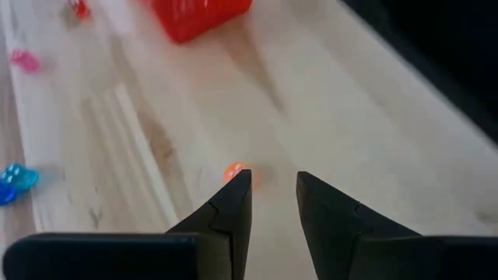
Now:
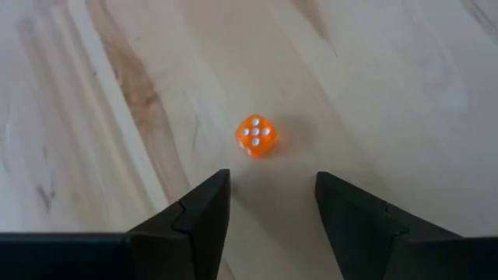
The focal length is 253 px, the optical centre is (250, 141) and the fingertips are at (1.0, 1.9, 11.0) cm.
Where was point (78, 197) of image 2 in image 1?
[117, 218]
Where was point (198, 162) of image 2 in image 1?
[200, 196]
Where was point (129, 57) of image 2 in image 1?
[155, 124]
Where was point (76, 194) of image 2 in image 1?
[116, 216]
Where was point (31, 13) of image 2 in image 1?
[90, 95]
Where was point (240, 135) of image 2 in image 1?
[227, 176]
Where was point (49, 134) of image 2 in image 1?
[99, 176]
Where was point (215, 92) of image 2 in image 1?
[211, 148]
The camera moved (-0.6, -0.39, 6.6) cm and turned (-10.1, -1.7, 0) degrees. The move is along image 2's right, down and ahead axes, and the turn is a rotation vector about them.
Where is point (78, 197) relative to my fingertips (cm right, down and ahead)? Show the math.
Match in image 1: (117, 218)
Lens distortion: small
With the camera's turn undone = (117, 218) rotated by (10.1, 1.7, 0) degrees = (131, 171)
Shift in x = 131 - 78 = 53 px
Pixels from centre = 131 - 250 = -119 px
Depth = (focal length * move right - pixels from centre * move ahead) / shift = (253 * (-0.6) - (-119) * 6.6) / 53 = (-151.8 - (-785.4)) / 53 = 633.6 / 53 = 12.0 cm
Right of the camera = (x - centre x) * depth / focal length = (78 - 250) * 12.0 / 253 = -8.2 cm
Down from the camera = (y - centre y) * depth / focal length = (197 - 141) * 12.0 / 253 = 2.7 cm
Offset = (right, down, depth) - fingertips = (-8.2, 2.7, 12.0) - (1.0, 1.9, 11.0) = (-9.2, 0.8, 1.0) cm
Would the fingertips close on that exact spot? no
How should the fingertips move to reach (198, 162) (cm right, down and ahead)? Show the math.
Match in image 1: (200, 196)
Lens distortion: small, but there's too little parallax to triangulate reliably
Depth by eye ~ 11.8 cm
Right of the camera = (x - centre x) * depth / focal length = (198 - 250) * 11.8 / 253 = -2.4 cm
Down from the camera = (y - centre y) * depth / focal length = (162 - 141) * 11.8 / 253 = 1.0 cm
Offset = (right, down, depth) - fingertips = (-2.4, 1.0, 11.8) - (1.0, 1.9, 11.0) = (-3.4, -0.9, 0.8) cm
Would the fingertips close on that exact spot? maybe
